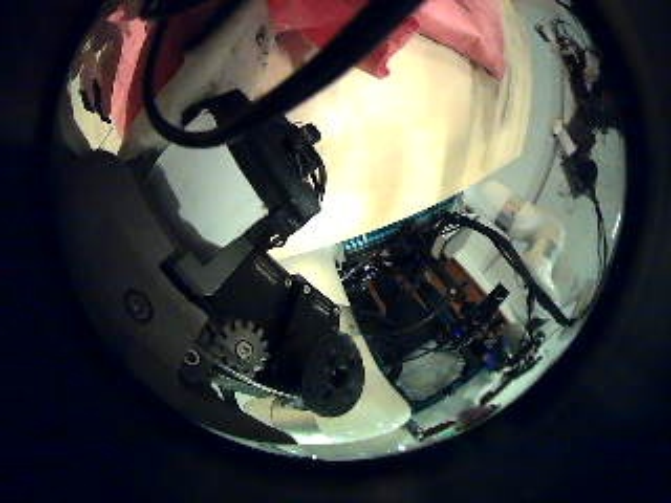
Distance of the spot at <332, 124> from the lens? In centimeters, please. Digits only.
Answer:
13.9
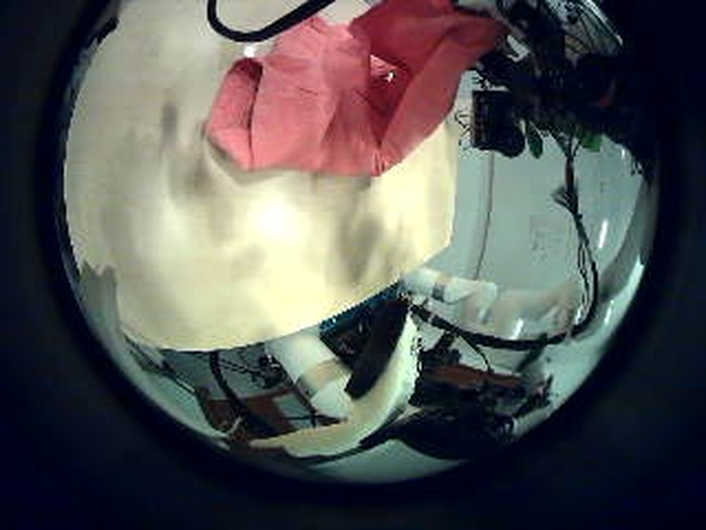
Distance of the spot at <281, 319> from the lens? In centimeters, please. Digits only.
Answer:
20.7
